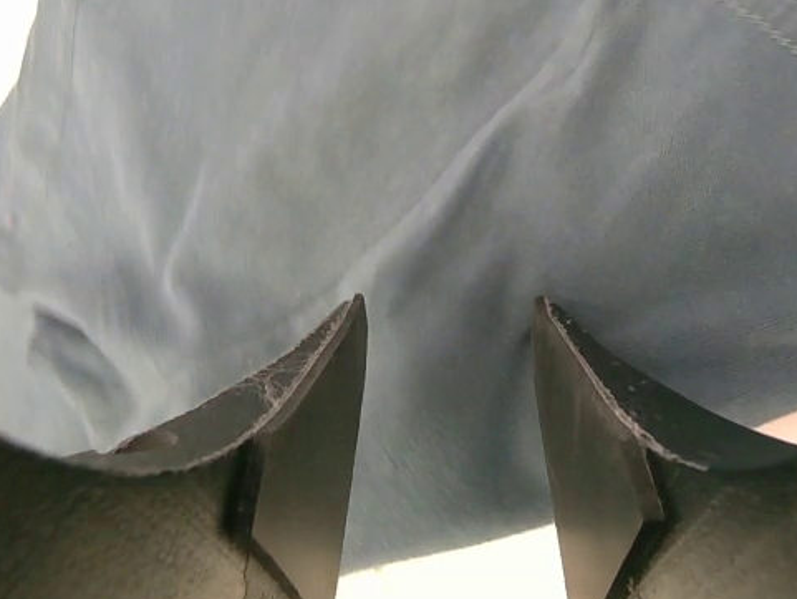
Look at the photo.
Query: In this wrist-cam shot, is the light grey cloth t-shirt at [633, 73] on the left or the right side of the fingers? Answer in a sentence.
Result: The light grey cloth t-shirt at [633, 73] lies to the gripper's right.
Query: how far do I still have to push forward to be even with the light grey cloth t-shirt at [633, 73]
Answer in a sentence.
Result: The approach depth from the fingertips to the light grey cloth t-shirt at [633, 73] is about 3.2 centimetres.
